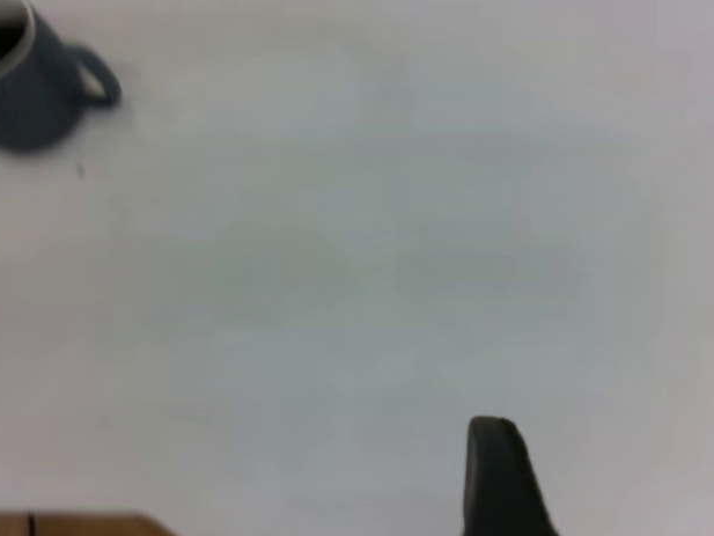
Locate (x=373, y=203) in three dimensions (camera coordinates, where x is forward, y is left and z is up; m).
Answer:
(0.492, -0.011, 0.045)

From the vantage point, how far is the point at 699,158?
0.498 meters

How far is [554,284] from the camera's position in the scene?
1.524ft

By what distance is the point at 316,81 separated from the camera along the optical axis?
1.741 ft

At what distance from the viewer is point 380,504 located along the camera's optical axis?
0.418 meters

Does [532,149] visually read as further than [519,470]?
Yes

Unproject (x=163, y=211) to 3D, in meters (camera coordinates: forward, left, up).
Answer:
(0.504, 0.138, 0.041)

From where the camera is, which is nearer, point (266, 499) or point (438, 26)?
point (266, 499)

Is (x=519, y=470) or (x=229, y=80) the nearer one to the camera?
(x=519, y=470)

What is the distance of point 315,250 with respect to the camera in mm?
485

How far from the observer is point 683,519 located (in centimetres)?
40.9

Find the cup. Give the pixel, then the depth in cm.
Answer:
[30, 100], 47.0 cm

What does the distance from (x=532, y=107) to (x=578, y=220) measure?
0.095 meters

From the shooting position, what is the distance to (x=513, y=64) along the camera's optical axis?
0.534m

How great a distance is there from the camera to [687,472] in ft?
1.363

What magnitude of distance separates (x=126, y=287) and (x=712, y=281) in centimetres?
38.8

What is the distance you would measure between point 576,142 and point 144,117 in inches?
12.46

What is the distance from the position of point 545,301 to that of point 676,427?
4.17 inches
